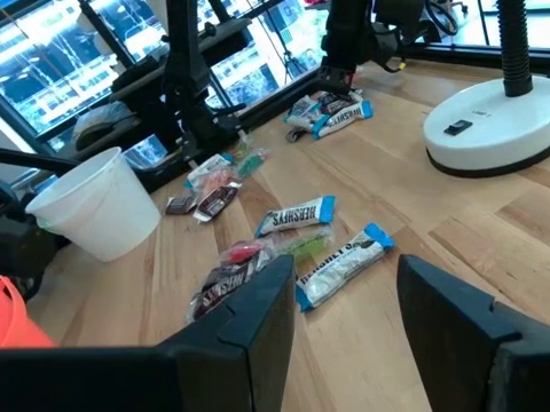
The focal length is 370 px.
Prompt: Determine whether the spot at pixel (128, 300) is positioned farther from the camera than the spot at pixel (53, 96).
Response: No.

Prompt: Determine whether the spot at pixel (81, 167) is positioned farther from the camera than the spot at pixel (519, 290).
Response: Yes.

Prompt: Determine whether the spot at pixel (331, 393) is positioned farther from the camera than the spot at pixel (248, 267).
Response: No.

Prompt: How far apart are the spot at pixel (519, 290) and the spot at pixel (128, 300) in real space, point to point, in mm? Tell me briefly.
Response: Close to 401mm.

Prompt: How far would I have to move to get from the spot at pixel (331, 393) to the spot at pixel (248, 267) in a straight line, in mm? Tell me briefly.
Response: Straight line: 144mm.

Prompt: What's the camera's distance to the spot at pixel (190, 262), in mm? Tell me briefly.
Response: It's roughly 446mm from the lens.

Prompt: what is distance between the spot at pixel (190, 262) and the spot at pixel (53, 96)
[mm] Tell me briefly.
Response: ~3657mm

